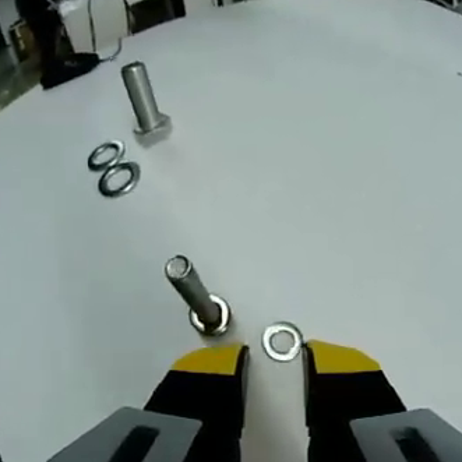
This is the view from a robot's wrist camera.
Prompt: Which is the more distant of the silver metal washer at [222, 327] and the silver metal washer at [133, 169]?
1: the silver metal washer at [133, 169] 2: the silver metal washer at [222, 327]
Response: 1

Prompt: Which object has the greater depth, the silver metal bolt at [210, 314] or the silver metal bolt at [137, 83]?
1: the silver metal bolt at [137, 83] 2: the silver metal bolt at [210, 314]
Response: 1

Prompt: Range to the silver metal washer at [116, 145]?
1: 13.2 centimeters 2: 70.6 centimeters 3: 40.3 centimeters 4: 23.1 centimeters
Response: 4

